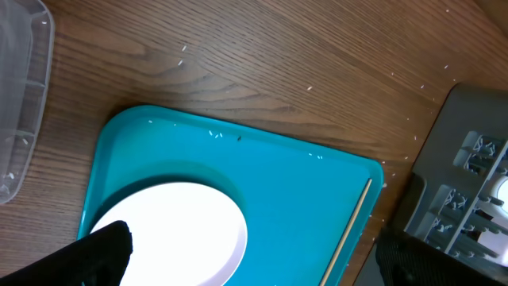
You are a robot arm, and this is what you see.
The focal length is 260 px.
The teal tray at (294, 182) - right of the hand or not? yes
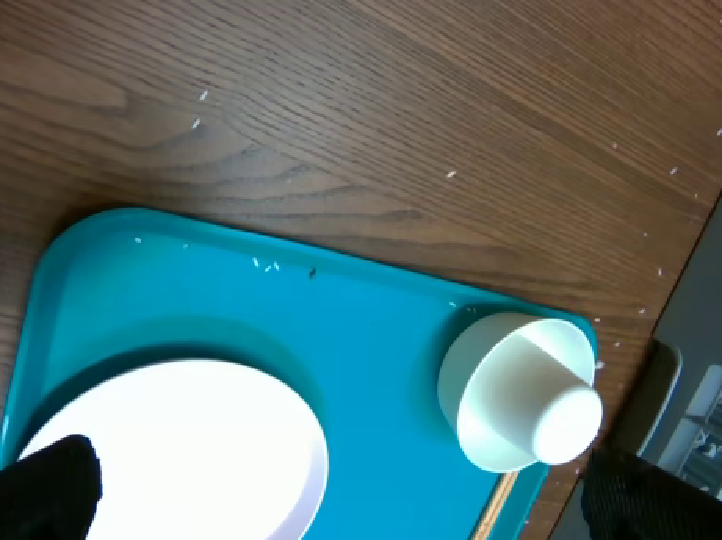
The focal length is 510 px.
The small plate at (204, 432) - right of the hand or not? no
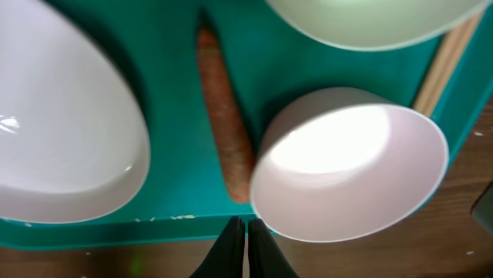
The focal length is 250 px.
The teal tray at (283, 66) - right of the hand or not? yes
